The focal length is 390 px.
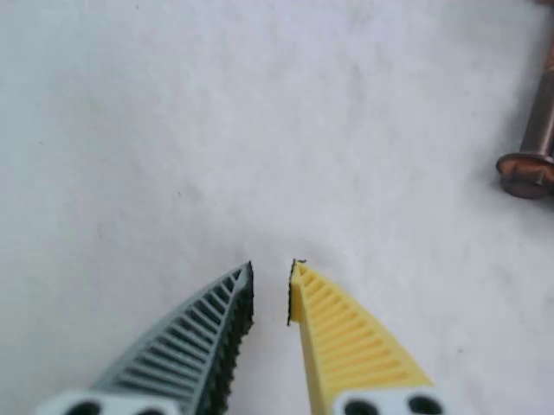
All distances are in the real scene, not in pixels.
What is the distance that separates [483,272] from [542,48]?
0.288ft

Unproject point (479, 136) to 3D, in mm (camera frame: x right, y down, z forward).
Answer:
(75, -27, 145)

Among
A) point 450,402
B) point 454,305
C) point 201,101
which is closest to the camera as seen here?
point 450,402

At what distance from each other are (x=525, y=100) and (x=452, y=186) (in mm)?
42

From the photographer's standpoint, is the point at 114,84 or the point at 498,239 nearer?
the point at 498,239

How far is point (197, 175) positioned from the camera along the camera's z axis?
0.521ft

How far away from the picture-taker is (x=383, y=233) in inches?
5.67

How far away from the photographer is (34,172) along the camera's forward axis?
171 mm

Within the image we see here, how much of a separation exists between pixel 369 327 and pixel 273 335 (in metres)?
0.056

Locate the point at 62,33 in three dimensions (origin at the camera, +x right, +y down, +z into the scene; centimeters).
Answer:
(-9.9, -8.0, 18.0)

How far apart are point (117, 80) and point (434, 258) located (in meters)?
0.149

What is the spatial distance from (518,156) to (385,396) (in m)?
0.095

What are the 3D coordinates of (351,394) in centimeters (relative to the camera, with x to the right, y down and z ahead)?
(1.4, 3.6, 7.7)

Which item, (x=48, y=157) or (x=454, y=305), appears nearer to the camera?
(x=454, y=305)

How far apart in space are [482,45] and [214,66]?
10.7 centimetres

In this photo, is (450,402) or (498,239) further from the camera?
(498,239)

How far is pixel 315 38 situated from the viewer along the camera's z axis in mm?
161

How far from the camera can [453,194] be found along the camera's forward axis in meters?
0.143

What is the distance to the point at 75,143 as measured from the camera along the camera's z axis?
6.68 inches

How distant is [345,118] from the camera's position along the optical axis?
154 millimetres

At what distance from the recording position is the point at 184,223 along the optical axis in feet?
0.513

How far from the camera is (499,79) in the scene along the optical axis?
147mm

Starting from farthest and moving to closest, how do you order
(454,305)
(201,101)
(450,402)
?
(201,101) > (454,305) > (450,402)
